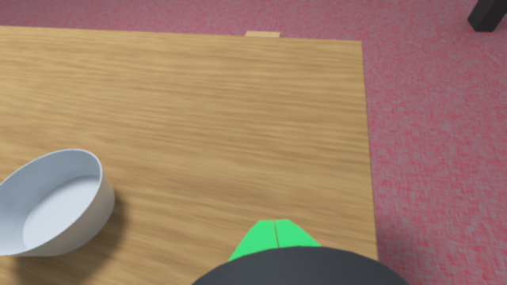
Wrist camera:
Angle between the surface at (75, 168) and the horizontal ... 76 deg
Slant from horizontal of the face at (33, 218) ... 0 deg
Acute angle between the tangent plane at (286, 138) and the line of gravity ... 90 deg
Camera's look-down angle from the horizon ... 50 deg
